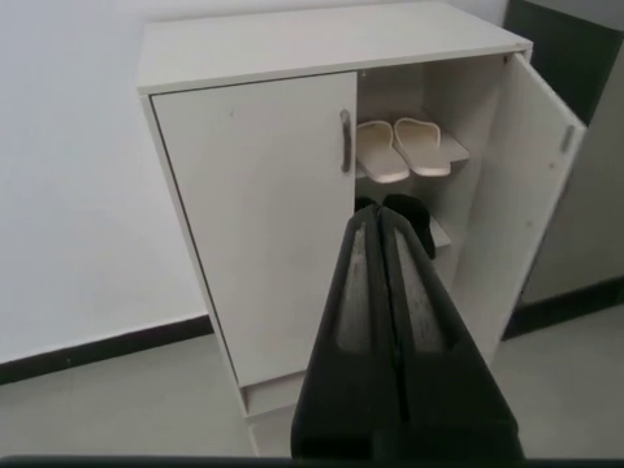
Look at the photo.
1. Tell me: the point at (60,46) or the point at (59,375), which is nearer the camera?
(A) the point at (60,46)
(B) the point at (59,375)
(A)
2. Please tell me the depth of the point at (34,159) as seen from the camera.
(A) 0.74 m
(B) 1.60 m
(A)
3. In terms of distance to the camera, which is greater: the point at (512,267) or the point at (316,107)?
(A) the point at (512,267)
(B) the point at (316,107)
(A)
